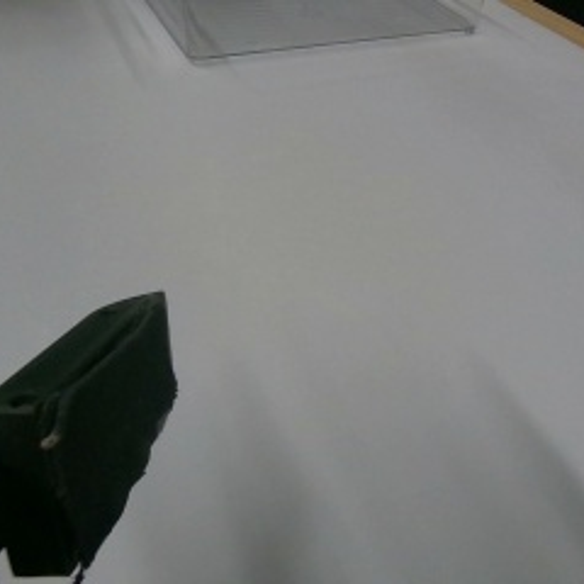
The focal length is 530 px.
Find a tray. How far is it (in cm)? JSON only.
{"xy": [315, 25], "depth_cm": 42.9}
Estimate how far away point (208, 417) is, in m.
0.181
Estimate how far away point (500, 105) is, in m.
0.362
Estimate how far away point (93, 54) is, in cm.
36.2
